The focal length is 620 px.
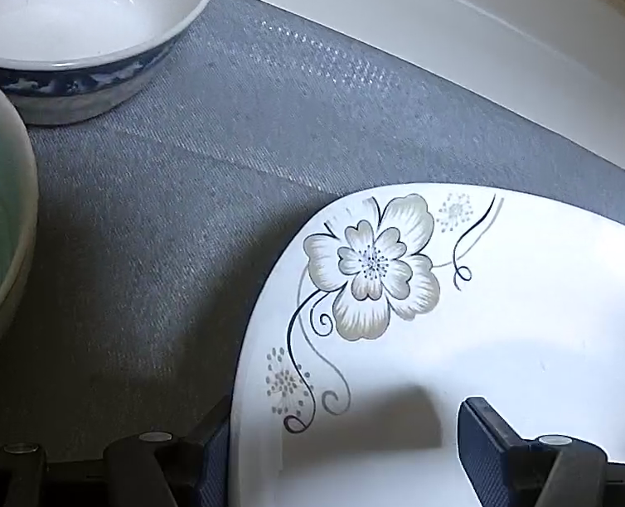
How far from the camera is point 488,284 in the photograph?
0.673 ft

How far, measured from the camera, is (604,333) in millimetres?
210

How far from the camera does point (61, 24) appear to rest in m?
0.30

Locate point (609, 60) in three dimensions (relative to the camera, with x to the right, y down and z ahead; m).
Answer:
(0.240, -0.159, 0.448)

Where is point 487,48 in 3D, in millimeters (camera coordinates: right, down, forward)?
(127, -152, 425)

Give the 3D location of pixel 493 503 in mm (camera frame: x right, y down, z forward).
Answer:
(35, 50, 112)

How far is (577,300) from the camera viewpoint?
21.0 cm

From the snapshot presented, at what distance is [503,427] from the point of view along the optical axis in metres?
0.12

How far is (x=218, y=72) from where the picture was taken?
316 millimetres

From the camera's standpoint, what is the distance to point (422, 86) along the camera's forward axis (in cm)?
36.4

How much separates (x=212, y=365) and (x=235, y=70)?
0.16 meters

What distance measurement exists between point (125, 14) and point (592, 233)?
0.26m

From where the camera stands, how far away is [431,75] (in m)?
0.37

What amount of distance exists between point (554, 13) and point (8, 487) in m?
0.48

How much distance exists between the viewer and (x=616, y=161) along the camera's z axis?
1.349 feet
